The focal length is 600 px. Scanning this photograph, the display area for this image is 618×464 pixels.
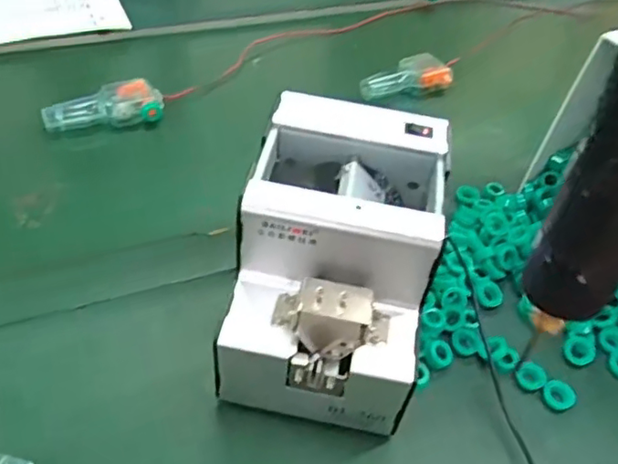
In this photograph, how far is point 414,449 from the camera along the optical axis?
41.6cm

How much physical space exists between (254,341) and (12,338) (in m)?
0.191

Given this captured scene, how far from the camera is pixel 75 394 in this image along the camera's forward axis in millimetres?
444

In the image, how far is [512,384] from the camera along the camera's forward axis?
17.82 inches

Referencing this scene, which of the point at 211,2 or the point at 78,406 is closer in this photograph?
the point at 78,406

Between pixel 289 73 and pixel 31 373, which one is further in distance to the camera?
pixel 289 73

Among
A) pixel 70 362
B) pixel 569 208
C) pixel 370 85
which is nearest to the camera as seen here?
pixel 569 208

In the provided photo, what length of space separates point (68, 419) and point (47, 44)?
1.782 ft

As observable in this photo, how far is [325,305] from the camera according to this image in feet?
1.199

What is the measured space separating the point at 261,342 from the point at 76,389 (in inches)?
6.55

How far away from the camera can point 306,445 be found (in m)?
0.426

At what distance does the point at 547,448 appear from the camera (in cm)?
41.3

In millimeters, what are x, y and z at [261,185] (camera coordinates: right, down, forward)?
(-29, -28, 371)

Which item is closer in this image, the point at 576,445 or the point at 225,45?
the point at 576,445

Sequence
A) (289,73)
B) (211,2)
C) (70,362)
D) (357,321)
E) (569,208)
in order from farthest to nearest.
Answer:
(211,2), (289,73), (70,362), (357,321), (569,208)

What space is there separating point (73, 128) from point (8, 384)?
0.320 m

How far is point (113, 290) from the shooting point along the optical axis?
0.484 m

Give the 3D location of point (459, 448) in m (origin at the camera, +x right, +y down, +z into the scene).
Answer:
(0.104, 0.150, 0.417)

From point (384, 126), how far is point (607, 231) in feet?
0.789

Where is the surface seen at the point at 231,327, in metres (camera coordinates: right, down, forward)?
(-0.049, 0.060, 0.380)

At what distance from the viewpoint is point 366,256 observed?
389mm

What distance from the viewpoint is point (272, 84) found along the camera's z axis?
0.824 m

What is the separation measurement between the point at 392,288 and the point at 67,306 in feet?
0.827
